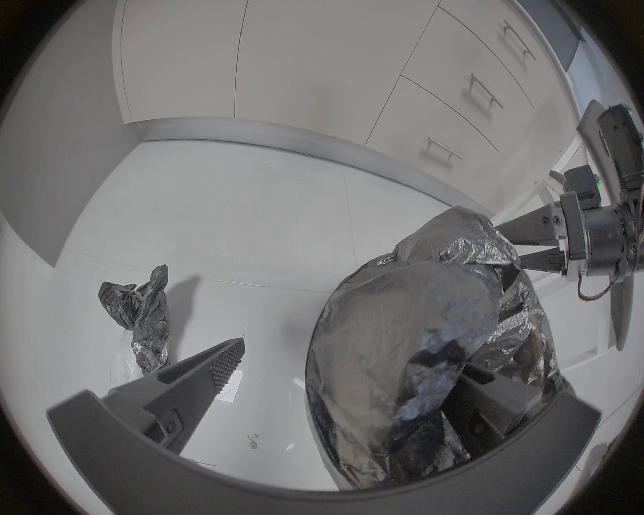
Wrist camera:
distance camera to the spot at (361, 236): 421mm
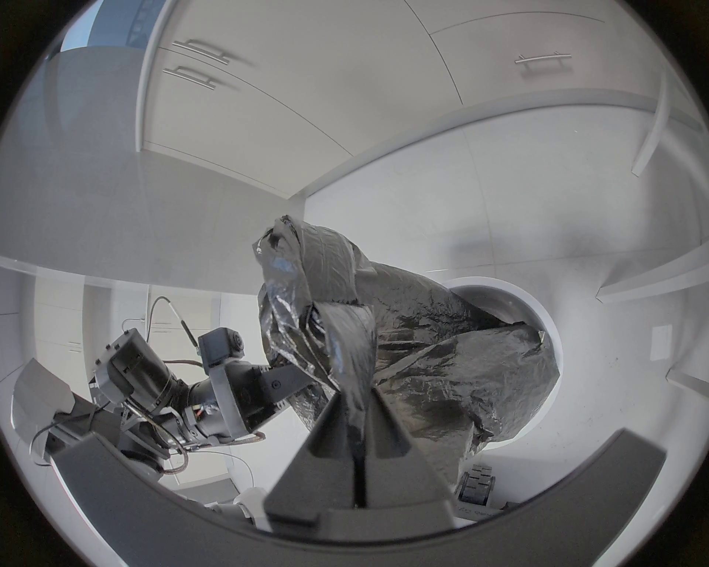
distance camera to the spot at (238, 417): 95mm
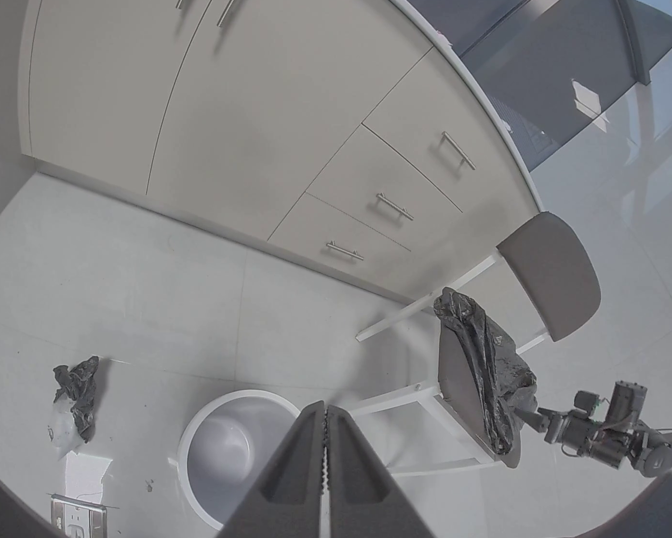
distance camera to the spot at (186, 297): 601mm
